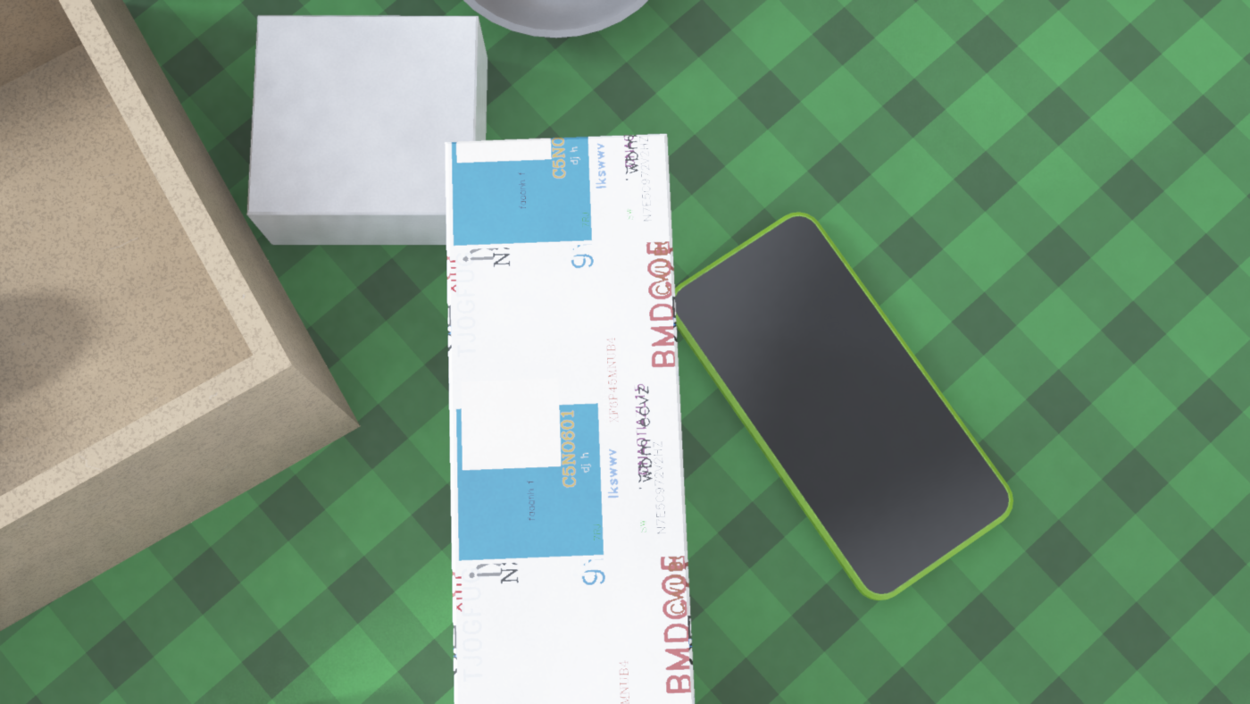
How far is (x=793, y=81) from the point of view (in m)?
0.59

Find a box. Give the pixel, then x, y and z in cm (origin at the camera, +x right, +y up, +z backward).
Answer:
(361, 125), at (-9.7, 8.3, -54.6)

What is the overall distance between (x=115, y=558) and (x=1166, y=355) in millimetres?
403

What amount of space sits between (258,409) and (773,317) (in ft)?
0.66

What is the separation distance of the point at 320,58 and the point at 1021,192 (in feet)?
0.90

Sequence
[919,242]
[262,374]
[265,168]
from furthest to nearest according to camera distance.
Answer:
1. [919,242]
2. [265,168]
3. [262,374]

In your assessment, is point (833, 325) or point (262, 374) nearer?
point (262, 374)

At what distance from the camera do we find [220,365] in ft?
1.86

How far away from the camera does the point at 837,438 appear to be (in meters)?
0.56

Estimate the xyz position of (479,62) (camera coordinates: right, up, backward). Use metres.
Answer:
(-0.055, 0.110, -0.563)

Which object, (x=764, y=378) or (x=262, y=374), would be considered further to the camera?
(x=764, y=378)

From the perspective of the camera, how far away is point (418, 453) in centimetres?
56.4

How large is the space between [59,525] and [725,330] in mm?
245

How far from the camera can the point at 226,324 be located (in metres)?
0.57

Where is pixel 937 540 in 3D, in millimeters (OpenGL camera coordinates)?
(115, -70, -549)

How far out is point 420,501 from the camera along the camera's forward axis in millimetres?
560

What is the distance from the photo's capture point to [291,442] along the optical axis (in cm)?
53.2

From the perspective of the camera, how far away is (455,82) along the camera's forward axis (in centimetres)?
55.0
